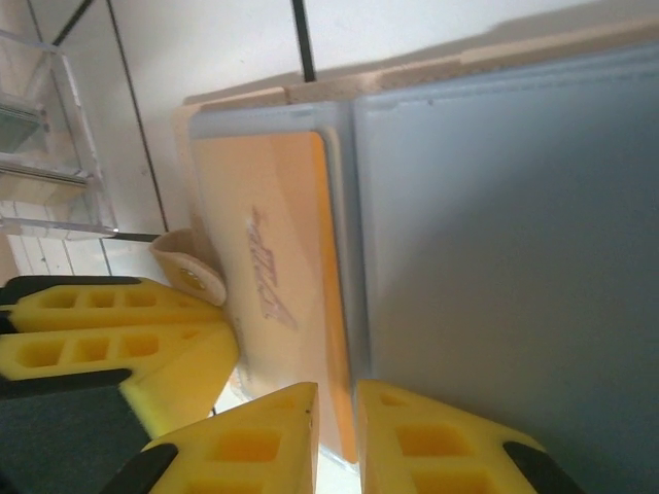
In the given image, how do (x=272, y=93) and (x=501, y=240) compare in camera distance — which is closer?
(x=501, y=240)

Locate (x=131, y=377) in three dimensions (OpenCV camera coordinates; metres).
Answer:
(-0.049, 0.031, 0.100)

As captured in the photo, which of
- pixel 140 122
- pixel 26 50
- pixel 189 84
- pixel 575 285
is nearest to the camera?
pixel 575 285

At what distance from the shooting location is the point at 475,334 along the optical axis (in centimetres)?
7.1

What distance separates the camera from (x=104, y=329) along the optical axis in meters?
0.11

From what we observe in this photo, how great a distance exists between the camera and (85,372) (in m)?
0.10

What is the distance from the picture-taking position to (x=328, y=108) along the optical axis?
0.08 meters

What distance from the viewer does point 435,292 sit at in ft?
0.24

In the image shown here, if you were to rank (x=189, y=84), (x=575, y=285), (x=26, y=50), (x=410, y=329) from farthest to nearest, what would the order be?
(x=26, y=50) > (x=189, y=84) > (x=410, y=329) > (x=575, y=285)

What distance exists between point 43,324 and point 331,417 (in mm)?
86

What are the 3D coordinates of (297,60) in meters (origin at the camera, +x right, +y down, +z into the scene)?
(-0.007, -0.044, 0.093)

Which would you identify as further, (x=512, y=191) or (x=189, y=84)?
(x=189, y=84)

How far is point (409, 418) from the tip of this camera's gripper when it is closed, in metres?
0.03

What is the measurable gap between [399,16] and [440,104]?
0.02 meters

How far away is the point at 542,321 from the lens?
63 millimetres

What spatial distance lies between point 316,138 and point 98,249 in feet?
0.73

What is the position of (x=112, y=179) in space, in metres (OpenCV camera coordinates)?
(-0.107, -0.036, 0.200)

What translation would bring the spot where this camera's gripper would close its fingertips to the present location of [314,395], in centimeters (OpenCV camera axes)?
(-0.5, -0.5, -1.0)

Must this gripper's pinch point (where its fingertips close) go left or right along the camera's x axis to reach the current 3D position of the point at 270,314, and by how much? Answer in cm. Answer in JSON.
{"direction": "left", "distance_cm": 1.8}

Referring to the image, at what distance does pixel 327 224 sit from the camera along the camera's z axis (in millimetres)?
86

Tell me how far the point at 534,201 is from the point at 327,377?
0.209 feet

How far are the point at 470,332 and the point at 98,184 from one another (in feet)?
0.67

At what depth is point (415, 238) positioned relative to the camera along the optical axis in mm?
75

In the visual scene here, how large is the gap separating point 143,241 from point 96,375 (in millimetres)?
106

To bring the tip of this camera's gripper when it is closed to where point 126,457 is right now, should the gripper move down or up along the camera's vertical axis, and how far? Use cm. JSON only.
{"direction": "down", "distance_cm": 1.9}

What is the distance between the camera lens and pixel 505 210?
6.3cm

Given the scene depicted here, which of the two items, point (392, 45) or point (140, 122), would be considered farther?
point (140, 122)
